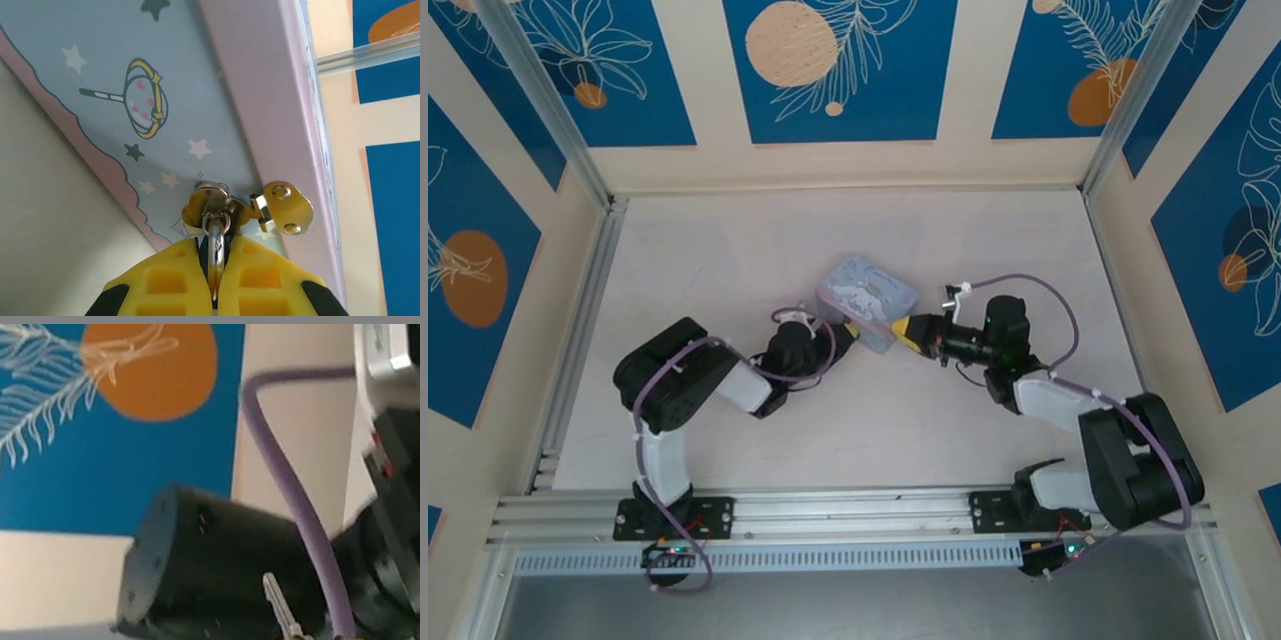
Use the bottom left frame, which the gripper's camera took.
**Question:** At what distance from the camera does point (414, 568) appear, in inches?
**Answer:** 7

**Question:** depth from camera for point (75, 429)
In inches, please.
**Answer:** 31

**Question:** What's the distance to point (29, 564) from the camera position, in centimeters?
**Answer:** 80

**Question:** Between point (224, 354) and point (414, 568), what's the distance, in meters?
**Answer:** 0.61

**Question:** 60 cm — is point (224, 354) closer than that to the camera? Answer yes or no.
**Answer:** no

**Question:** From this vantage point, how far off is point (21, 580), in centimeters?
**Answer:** 80

